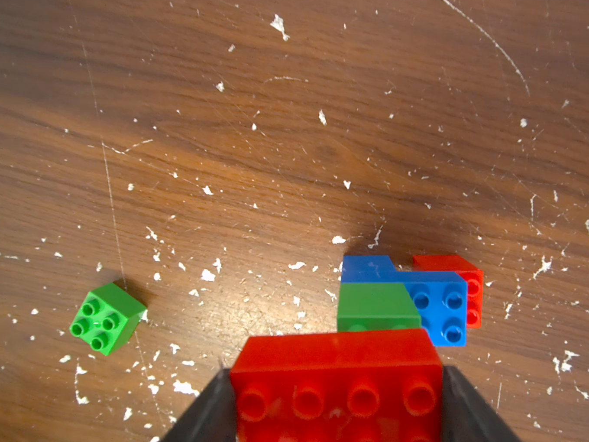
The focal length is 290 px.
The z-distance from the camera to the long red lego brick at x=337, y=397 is 0.08 m.
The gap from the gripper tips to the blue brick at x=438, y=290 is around 0.07 m.
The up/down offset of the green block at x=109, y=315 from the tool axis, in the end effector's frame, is 0.05 m down.
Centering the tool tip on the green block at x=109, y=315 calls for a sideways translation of 0.15 m left.
